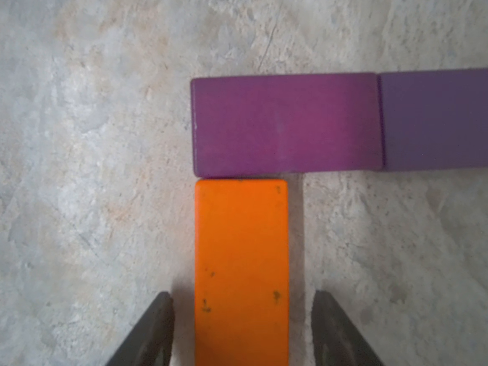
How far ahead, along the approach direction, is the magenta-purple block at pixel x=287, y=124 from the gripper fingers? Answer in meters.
about 0.022 m
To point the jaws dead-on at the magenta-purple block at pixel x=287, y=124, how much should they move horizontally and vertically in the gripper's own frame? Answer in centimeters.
right 1.4 cm, then up 5.2 cm
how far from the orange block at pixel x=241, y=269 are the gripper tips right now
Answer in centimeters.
about 1.7 cm
